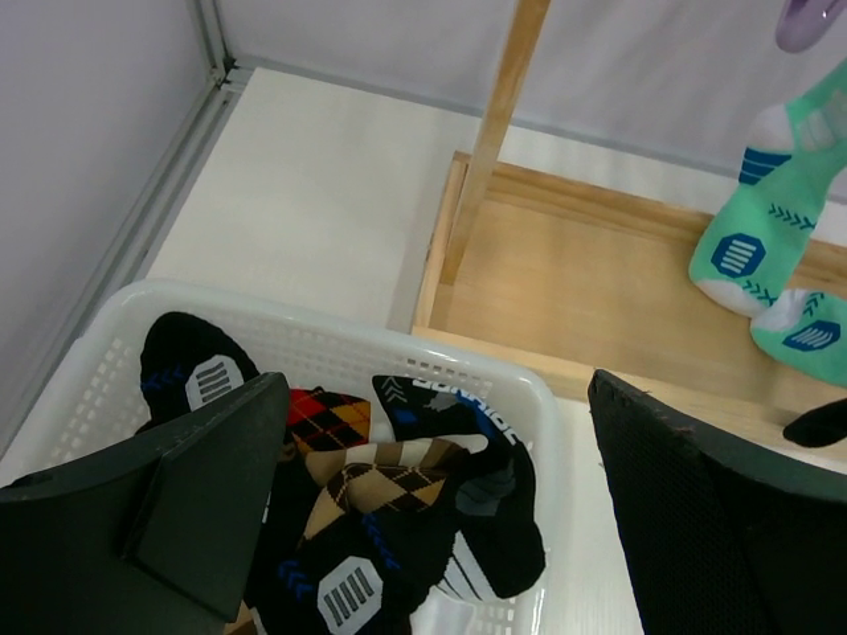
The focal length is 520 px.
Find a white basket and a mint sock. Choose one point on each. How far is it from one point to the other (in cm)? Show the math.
White basket: at (89, 409), depth ≈ 36.6 cm
Mint sock: at (798, 331), depth ≈ 53.6 cm
Offset across the image ≈ 63.3 cm
Depth offset = 53.6 − 36.6 = 17.0 cm
Straight-line distance = √(offset across the image² + depth offset²) = √(63.3² + 17.0²) = 65.5 cm
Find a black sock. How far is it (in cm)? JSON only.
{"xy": [192, 363], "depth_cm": 41.2}
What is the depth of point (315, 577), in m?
0.35
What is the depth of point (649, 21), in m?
0.56
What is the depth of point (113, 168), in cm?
54.5
